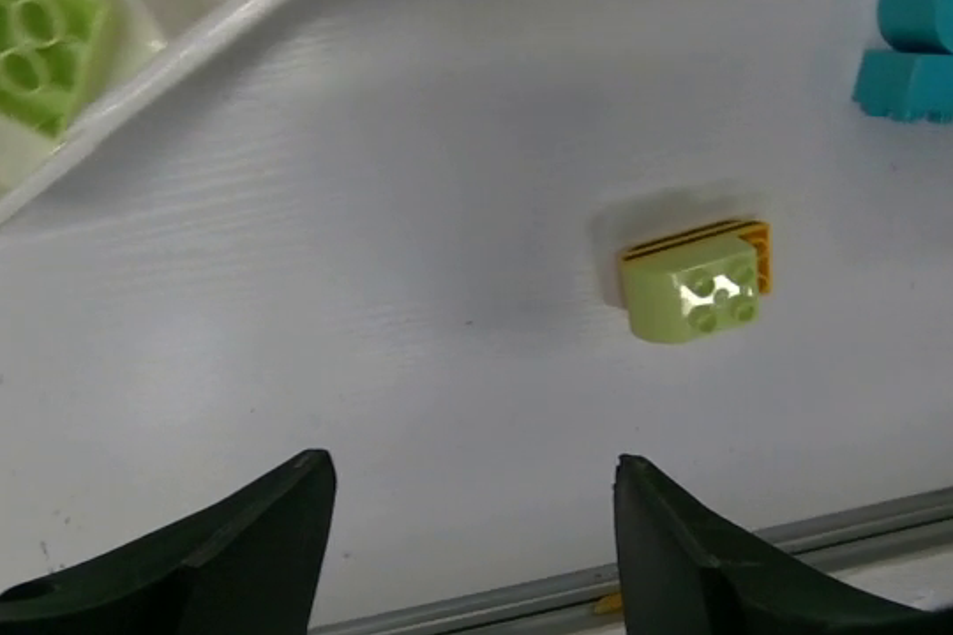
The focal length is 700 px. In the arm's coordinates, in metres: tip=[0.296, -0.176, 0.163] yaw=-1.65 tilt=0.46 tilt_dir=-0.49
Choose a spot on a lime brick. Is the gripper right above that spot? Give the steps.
Lime brick: pixel (32, 41)
Spot straight below the gripper: (406, 266)
Offset right in the picture: about -0.110 m
Offset up in the picture: about 0.083 m
Picture right, in the arm's axes = (cos(yaw), sin(yaw)) = (cos(-1.65), sin(-1.65)) = (-0.079, -0.997)
Picture up, in the arm's axes = (-sin(yaw), cos(yaw)) = (0.997, -0.079)
Move = offset right * picture right + offset up * picture up = -0.110 * (-0.079, -0.997) + 0.083 * (0.997, -0.079) = (0.091, 0.103) m
Target = tip + move = (0.296, -0.176) + (0.091, 0.103) = (0.387, -0.073) m
Length of the move = sqrt(0.091^2 + 0.103^2) = 0.137 m
Lined up (within 0.02 m)? 0.137 >= 0.02, so no
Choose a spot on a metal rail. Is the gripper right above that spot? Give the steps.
Metal rail: pixel (509, 598)
Spot straight below the gripper: (406, 266)
Offset right in the picture: about 0.047 m
Offset up in the picture: about -0.193 m
Picture right, in the arm's axes = (cos(yaw), sin(yaw)) = (cos(-1.65), sin(-1.65)) = (-0.079, -0.997)
Picture up, in the arm's axes = (-sin(yaw), cos(yaw)) = (0.997, -0.079)
Move = offset right * picture right + offset up * picture up = 0.047 * (-0.079, -0.997) + (-0.193) * (0.997, -0.079) = (-0.196, -0.032) m
Target = tip + move = (0.296, -0.176) + (-0.196, -0.032) = (0.100, -0.208) m
Length of the move = sqrt((-0.196)^2 + (-0.032)^2) = 0.199 m
Lined up (within 0.02 m)? 0.199 >= 0.02, so no
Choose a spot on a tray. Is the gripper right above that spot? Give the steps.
Tray: pixel (193, 59)
Spot straight below the gripper: (406, 266)
Offset right in the picture: about -0.051 m
Offset up in the picture: about 0.079 m
Picture right, in the arm's axes = (cos(yaw), sin(yaw)) = (cos(-1.65), sin(-1.65)) = (-0.079, -0.997)
Picture up, in the arm's axes = (-sin(yaw), cos(yaw)) = (0.997, -0.079)
Move = offset right * picture right + offset up * picture up = -0.051 * (-0.079, -0.997) + 0.079 * (0.997, -0.079) = (0.083, 0.045) m
Target = tip + move = (0.296, -0.176) + (0.083, 0.045) = (0.379, -0.131) m
Length of the move = sqrt(0.083^2 + 0.045^2) = 0.094 m
Lined up (within 0.02 m)? 0.094 >= 0.02, so no
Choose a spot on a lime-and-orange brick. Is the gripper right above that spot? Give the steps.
Lime-and-orange brick: pixel (697, 279)
Spot straight below the gripper: (406, 266)
Offset right in the picture: about 0.108 m
Offset up in the picture: about 0.002 m
Picture right, in the arm's axes = (cos(yaw), sin(yaw)) = (cos(-1.65), sin(-1.65)) = (-0.079, -0.997)
Picture up, in the arm's axes = (-sin(yaw), cos(yaw)) = (0.997, -0.079)
Move = offset right * picture right + offset up * picture up = 0.108 * (-0.079, -0.997) + 0.002 * (0.997, -0.079) = (-0.007, -0.108) m
Target = tip + move = (0.296, -0.176) + (-0.007, -0.108) = (0.289, -0.284) m
Length of the move = sqrt((-0.007)^2 + (-0.108)^2) = 0.108 m
Lined up (within 0.02 m)? 0.108 >= 0.02, so no
